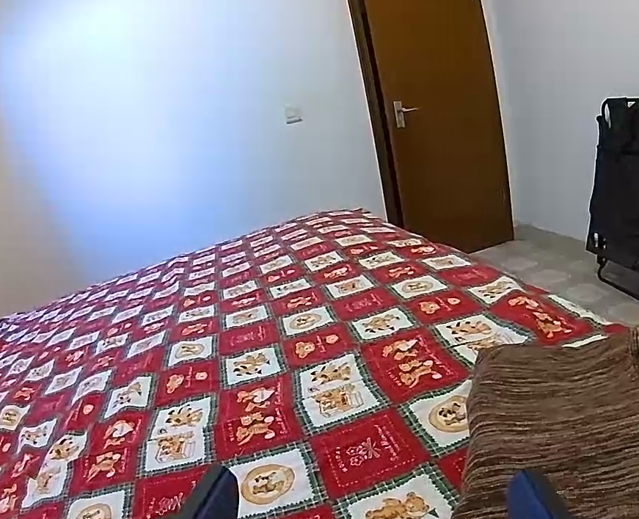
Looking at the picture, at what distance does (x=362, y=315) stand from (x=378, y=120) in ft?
6.692

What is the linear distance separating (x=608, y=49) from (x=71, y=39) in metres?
2.663

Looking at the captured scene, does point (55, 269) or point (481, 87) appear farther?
point (481, 87)

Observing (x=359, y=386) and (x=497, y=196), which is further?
(x=497, y=196)

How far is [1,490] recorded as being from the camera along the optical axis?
41.5 cm

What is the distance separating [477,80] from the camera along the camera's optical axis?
8.319ft

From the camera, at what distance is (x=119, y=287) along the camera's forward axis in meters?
1.350

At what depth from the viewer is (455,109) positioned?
2529 mm

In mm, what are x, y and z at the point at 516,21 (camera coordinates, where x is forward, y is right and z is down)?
(2255, 1095, -1490)

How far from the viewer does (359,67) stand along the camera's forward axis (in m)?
2.427

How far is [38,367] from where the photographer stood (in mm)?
821

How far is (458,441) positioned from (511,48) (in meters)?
2.724

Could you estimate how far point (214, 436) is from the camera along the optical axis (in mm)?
444

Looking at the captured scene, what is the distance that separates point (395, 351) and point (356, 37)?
2.332 m

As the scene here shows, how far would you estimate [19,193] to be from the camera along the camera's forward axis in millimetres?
2005

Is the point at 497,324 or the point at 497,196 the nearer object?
the point at 497,324

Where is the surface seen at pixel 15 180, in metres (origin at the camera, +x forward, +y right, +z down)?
(1.990, -1.616, -0.504)
